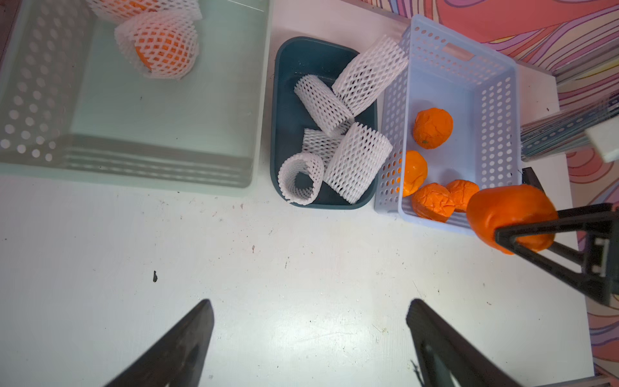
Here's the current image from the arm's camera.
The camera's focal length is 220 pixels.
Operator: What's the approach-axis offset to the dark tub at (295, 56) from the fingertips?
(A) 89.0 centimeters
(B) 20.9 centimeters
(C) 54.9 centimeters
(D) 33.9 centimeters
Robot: D
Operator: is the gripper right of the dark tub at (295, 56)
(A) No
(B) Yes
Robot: B
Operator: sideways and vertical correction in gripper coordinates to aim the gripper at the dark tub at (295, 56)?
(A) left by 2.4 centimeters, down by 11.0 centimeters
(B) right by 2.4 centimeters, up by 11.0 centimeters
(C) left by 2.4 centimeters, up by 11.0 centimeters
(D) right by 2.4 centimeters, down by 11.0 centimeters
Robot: C
